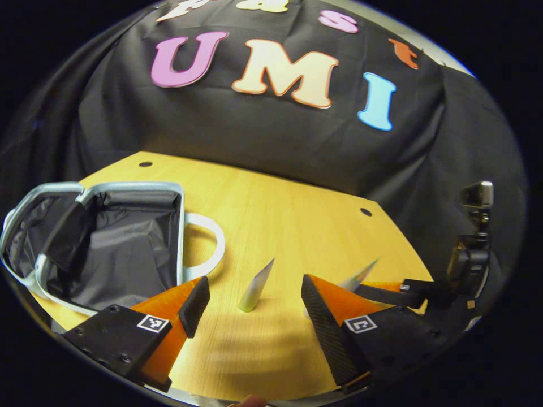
### Let me know the depth of the spot at pixel column 407, row 236. In metres, please.
Looks like 0.903 m.

### which is nearer, the spot at pixel column 122, row 171 or the spot at pixel column 353, row 267
It's the spot at pixel column 353, row 267.

### Distance of the spot at pixel column 170, row 249 from the lens (metres)?
Maybe 0.260 m.

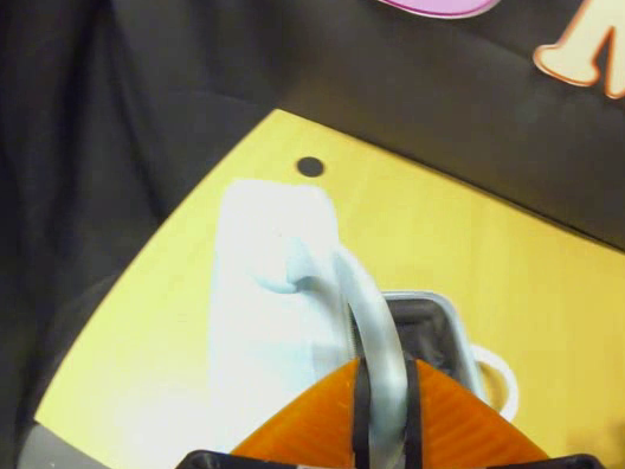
### Let me know the depth of the spot at pixel column 490, row 49. In metres, please.
Looks like 0.470 m.

### which is nearer, the spot at pixel column 373, row 20 or the spot at pixel column 555, row 49
It's the spot at pixel column 555, row 49.

### Distance of the spot at pixel column 560, row 289 from the lens (metres)?
Maybe 0.581 m.

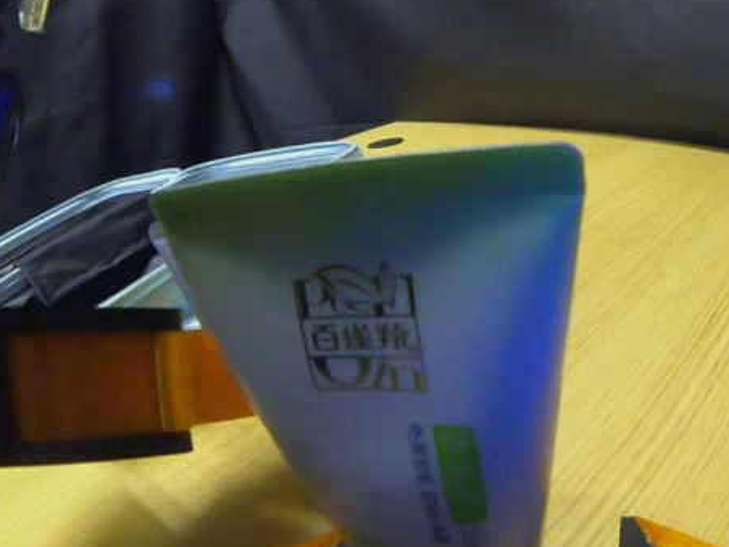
### Let me know the depth of the spot at pixel column 271, row 62. In metres, please.
Looks like 1.027 m.

### which is nearer, the spot at pixel column 544, row 57 or the spot at pixel column 331, row 28
It's the spot at pixel column 544, row 57.

### Distance of the spot at pixel column 621, row 197 from the lens (metres)?
Maybe 0.416 m.

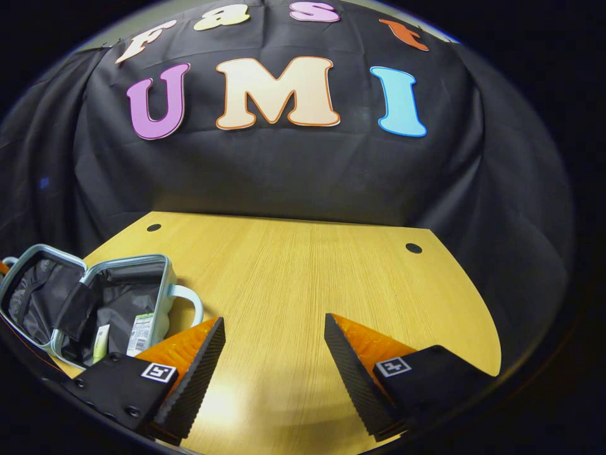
### Let me know the depth of the spot at pixel column 201, row 207. In metres, please.
Looks like 0.670 m.

### which is nearer, the spot at pixel column 317, row 207 or the spot at pixel column 203, row 353
It's the spot at pixel column 203, row 353.

### Distance of the spot at pixel column 286, row 102 from the lens (metres)?
Maybe 0.518 m.

